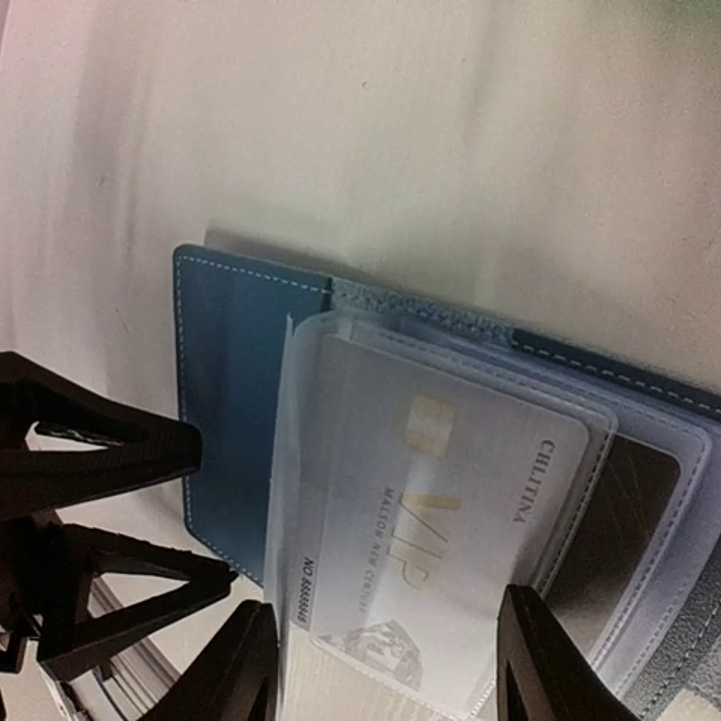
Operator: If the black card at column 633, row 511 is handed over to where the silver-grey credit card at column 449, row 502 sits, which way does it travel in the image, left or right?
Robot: left
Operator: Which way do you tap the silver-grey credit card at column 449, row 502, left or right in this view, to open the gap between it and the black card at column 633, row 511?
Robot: left
